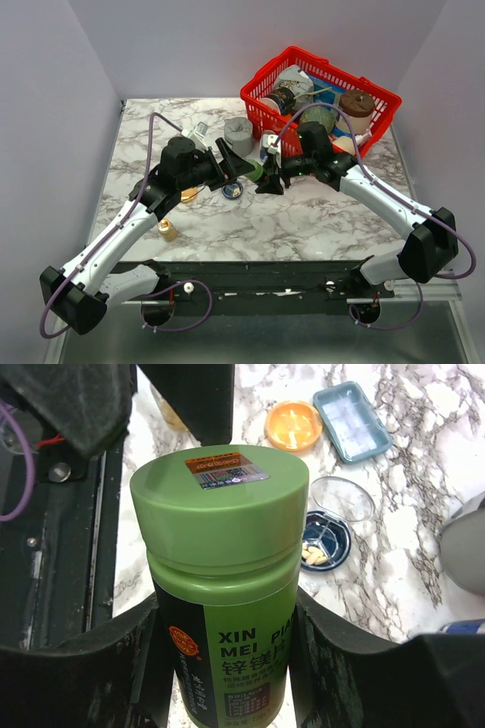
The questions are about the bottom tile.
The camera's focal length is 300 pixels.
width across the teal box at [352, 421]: 7 cm
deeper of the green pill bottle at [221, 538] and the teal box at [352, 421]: the teal box
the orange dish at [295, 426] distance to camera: 40 cm
